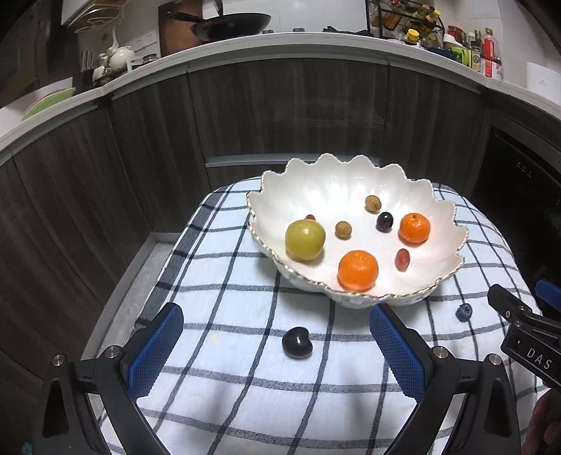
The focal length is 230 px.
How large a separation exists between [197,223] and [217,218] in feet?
0.107

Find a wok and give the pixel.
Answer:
(227, 25)

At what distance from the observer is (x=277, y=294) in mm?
242

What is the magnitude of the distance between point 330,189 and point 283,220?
4.29 inches

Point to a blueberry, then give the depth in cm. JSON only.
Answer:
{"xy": [464, 312], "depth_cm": 18.3}

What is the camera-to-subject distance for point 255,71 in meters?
0.531

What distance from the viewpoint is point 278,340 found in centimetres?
19.9

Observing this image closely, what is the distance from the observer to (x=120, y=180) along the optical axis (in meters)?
0.740

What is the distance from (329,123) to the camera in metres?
0.614

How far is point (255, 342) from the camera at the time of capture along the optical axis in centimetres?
19.8

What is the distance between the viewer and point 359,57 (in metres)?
0.468

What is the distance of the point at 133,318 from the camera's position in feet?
2.353

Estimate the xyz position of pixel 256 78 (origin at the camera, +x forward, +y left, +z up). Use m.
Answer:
(0.547, 0.065, 0.429)

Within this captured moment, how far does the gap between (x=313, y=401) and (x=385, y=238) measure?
231 millimetres

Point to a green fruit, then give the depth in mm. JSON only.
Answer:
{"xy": [304, 239], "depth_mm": 246}

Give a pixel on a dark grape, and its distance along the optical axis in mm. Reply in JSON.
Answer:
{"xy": [384, 221], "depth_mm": 298}

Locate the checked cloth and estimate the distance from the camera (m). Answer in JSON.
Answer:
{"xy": [241, 394], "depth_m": 0.155}

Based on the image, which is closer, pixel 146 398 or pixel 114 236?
pixel 146 398

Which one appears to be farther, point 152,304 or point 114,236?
point 114,236

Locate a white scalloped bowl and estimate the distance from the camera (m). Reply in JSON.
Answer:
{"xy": [442, 240], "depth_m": 0.244}

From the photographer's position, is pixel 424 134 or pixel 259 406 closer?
pixel 259 406

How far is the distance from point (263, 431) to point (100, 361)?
0.151 m

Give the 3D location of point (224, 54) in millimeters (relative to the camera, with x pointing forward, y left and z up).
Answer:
(496, 155, 502)
